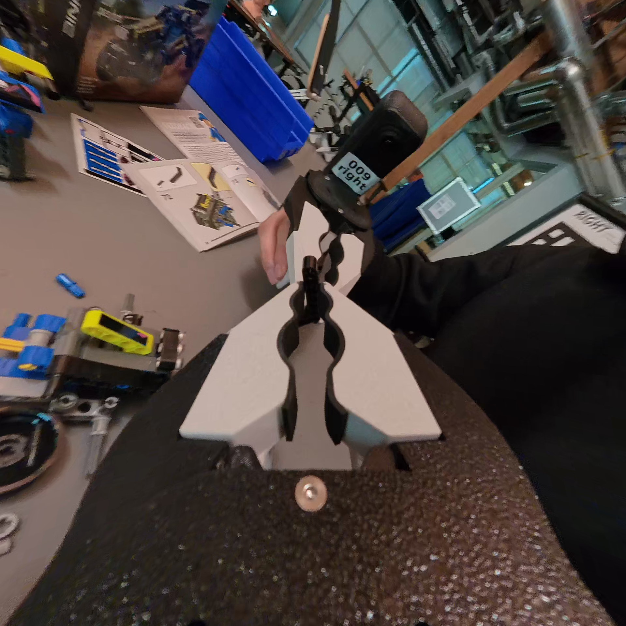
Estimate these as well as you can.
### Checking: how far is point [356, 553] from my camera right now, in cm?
About 4.3 cm

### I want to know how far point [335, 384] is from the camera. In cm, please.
About 7.7 cm

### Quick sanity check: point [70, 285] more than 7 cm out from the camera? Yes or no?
Yes

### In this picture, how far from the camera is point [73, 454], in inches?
About 4.9 in

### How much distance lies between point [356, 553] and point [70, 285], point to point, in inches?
About 7.7 in

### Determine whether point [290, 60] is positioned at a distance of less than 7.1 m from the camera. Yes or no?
Yes

